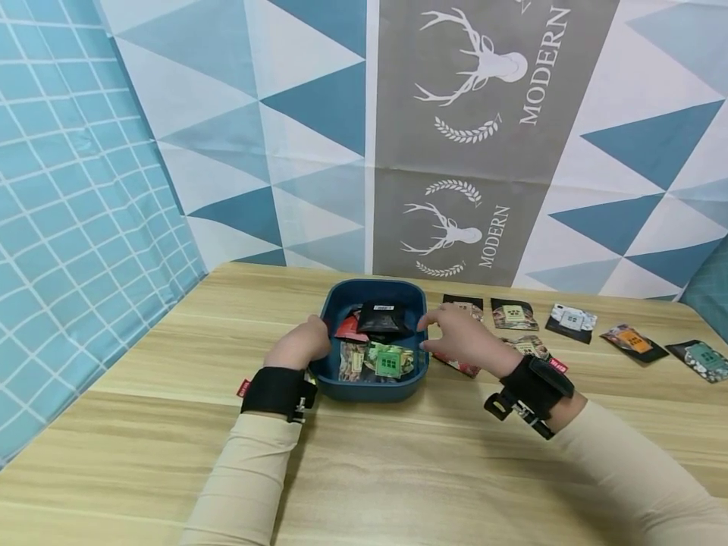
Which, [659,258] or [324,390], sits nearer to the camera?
[324,390]

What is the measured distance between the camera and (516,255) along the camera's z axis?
66.5cm

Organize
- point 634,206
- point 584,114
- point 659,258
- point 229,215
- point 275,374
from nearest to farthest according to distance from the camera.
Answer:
point 275,374
point 584,114
point 634,206
point 659,258
point 229,215

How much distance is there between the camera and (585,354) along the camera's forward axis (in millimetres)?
543

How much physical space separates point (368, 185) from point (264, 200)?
31.9 centimetres

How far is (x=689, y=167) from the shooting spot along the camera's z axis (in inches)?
18.61

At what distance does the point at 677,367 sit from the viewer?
0.512 meters

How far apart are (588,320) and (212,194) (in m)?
0.744

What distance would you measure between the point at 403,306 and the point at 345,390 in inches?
8.46

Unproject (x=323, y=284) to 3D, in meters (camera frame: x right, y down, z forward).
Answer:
(-0.078, 0.027, 0.726)

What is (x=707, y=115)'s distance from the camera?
1.432ft

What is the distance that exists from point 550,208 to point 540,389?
1.278 feet

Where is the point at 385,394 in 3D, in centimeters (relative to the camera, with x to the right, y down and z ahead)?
(3.0, 18.5, 48.1)

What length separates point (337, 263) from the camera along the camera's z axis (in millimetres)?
764

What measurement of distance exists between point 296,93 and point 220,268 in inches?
16.57

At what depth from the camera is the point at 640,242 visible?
579 millimetres

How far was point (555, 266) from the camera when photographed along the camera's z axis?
657 millimetres

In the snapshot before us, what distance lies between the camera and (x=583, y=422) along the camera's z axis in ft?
1.033

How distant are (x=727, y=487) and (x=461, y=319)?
1.252 feet

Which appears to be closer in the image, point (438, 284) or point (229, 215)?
point (438, 284)

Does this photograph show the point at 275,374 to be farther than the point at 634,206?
No

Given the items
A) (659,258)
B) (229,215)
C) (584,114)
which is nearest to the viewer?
(584,114)

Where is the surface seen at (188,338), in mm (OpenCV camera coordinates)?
(-273, 117, 602)
